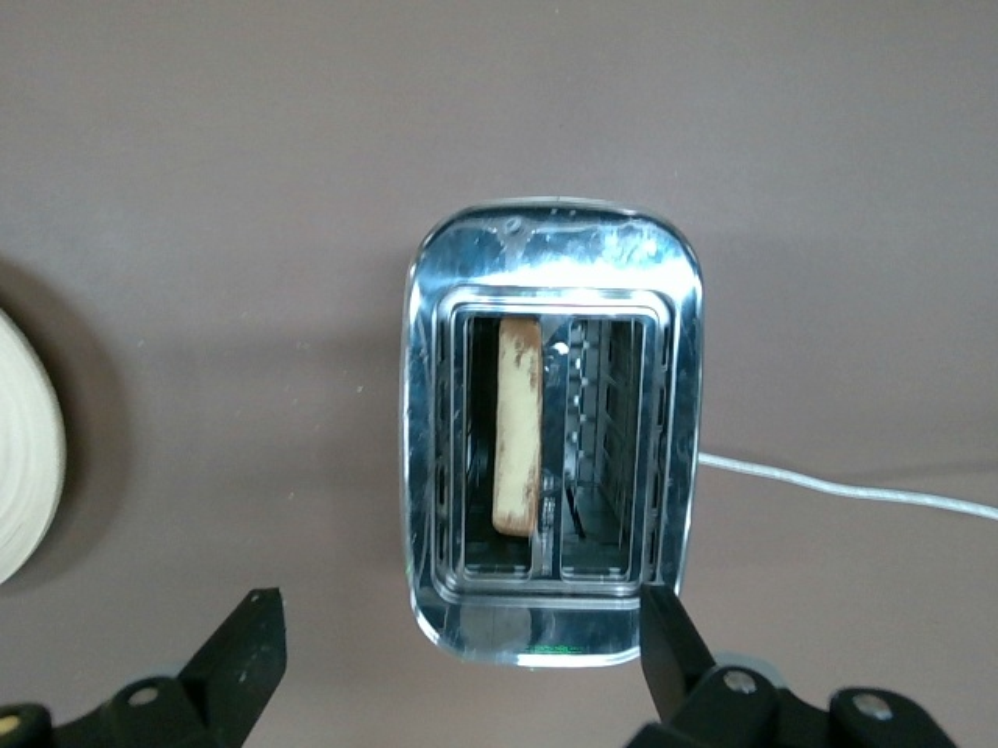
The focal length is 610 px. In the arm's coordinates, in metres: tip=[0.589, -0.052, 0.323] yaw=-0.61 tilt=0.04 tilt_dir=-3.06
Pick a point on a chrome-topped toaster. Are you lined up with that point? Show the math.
Chrome-topped toaster: pixel (545, 452)
Spot straight below the gripper: (488, 450)
Error right in the picture ≈ 0.029 m
Error up in the picture ≈ -0.002 m
Picture right, in the arm's axes = (cos(yaw), sin(yaw)) = (cos(-0.61), sin(-0.61)) = (0.820, -0.573)
Picture up, in the arm's axes = (-sin(yaw), cos(yaw)) = (0.573, 0.820)
Move = error right × picture right + error up × picture up = 0.029 × (0.820, -0.573) + (-0.002) × (0.573, 0.820) = (0.023, -0.018) m
New position = tip + move = (0.589, -0.052) + (0.023, -0.018) = (0.612, -0.070) m
Distance to move = √(0.023² + (-0.018)²) = 0.029 m
Lined up (within 0.02 m)? 0.029 ≥ 0.02, so no
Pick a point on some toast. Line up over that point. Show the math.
Toast: pixel (516, 424)
Spot straight below the gripper: (488, 450)
Error right in the picture ≈ 0.015 m
Error up in the picture ≈ 0.015 m
Picture right, in the arm's axes = (cos(yaw), sin(yaw)) = (cos(-0.61), sin(-0.61)) = (0.820, -0.573)
Picture up, in the arm's axes = (-sin(yaw), cos(yaw)) = (0.573, 0.820)
Move = error right × picture right + error up × picture up = 0.015 × (0.820, -0.573) + 0.015 × (0.573, 0.820) = (0.021, 0.004) m
New position = tip + move = (0.589, -0.052) + (0.021, 0.004) = (0.610, -0.048) m
Distance to move = √(0.021² + 0.004²) = 0.021 m
Lined up already (within 0.02 m)? 0.021 ≥ 0.02, so no
